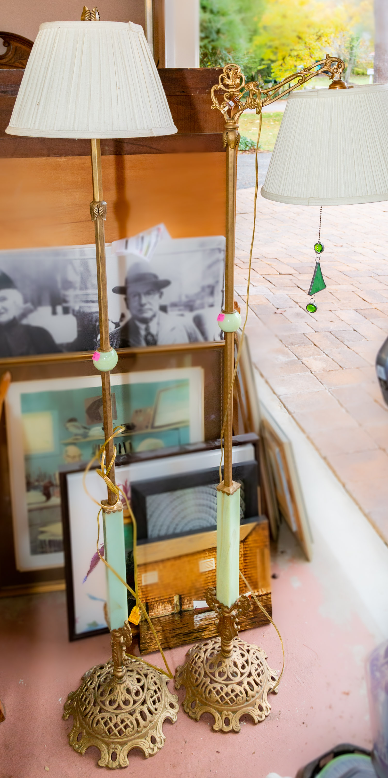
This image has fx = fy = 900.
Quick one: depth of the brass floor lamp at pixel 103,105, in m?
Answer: 1.67 m
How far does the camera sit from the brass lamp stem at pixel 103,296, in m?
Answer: 1.96 m
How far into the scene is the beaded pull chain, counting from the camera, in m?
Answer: 1.91 m
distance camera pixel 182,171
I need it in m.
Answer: 2.20 m
